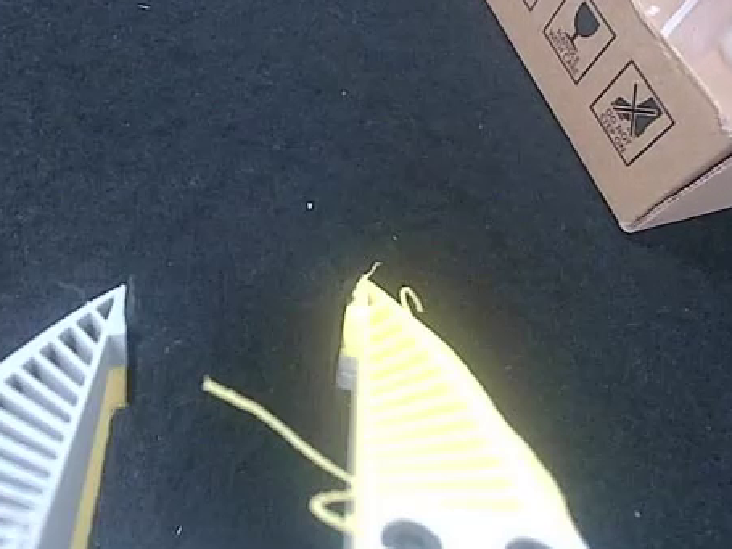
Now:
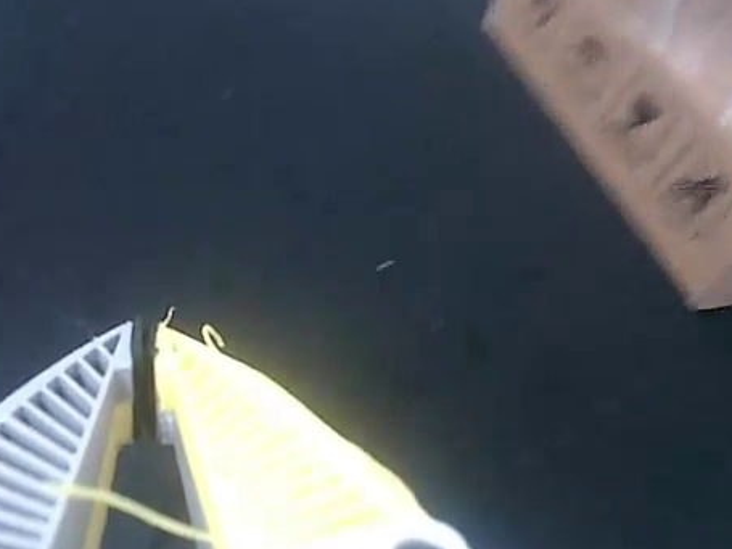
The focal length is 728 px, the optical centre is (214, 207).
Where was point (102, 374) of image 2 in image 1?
on the gripper
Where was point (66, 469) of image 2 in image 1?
on the gripper
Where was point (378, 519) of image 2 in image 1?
on the gripper
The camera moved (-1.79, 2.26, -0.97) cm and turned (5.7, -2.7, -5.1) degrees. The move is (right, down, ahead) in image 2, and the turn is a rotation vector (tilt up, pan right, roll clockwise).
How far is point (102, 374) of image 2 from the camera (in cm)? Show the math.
Same point in image 1: it moves with the camera, so can't triangulate
Depth ≈ 11.8 cm
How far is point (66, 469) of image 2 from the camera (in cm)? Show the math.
Same point in image 1: it moves with the camera, so can't triangulate
Depth ≈ 9.3 cm
